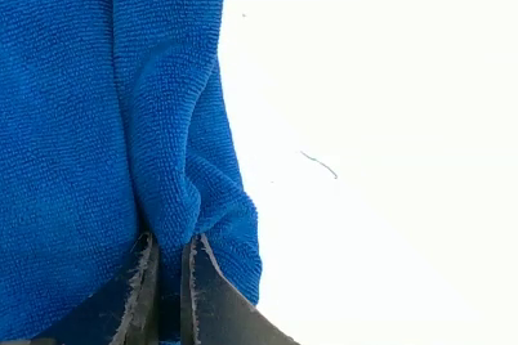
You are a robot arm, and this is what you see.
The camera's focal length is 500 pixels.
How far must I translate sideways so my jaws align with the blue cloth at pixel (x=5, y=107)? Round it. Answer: left: 4 cm
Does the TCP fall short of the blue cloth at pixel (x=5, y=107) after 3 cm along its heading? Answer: no
